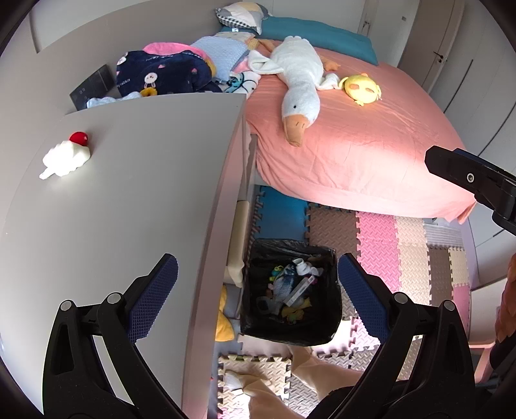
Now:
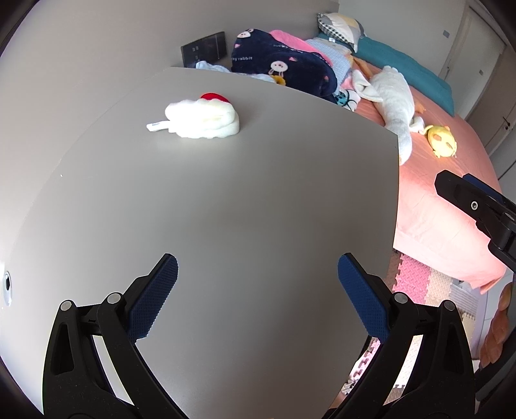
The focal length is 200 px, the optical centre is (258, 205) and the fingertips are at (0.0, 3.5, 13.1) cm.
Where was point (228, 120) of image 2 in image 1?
[72, 153]
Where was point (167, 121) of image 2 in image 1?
[47, 168]
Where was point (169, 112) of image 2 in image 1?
[45, 160]
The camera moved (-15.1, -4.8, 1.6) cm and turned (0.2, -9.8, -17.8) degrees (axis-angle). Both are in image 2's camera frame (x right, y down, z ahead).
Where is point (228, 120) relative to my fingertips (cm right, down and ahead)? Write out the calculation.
Same point in image 1: (72, 153)
Lens distortion: too large to triangulate
Depth by eye ≈ 18.3 cm
Right of the camera ≈ -3.0 cm
Down from the camera ≈ -8.4 cm
Offset = (right, down, depth) - fingertips = (-3.0, -8.4, 18.3) - (0.0, 3.5, 13.1) = (-3.0, -11.9, 5.2) cm
Between the fingers? no
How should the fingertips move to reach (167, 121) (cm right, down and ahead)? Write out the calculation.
Same point in image 1: (47, 168)
Lens distortion: too large to triangulate
Depth by eye ≈ 19.9 cm
Right of the camera ≈ -10.6 cm
Down from the camera ≈ -9.7 cm
Offset = (right, down, depth) - fingertips = (-10.6, -9.7, 19.9) - (0.0, 3.5, 13.1) = (-10.6, -13.2, 6.8) cm
Between the fingers? no
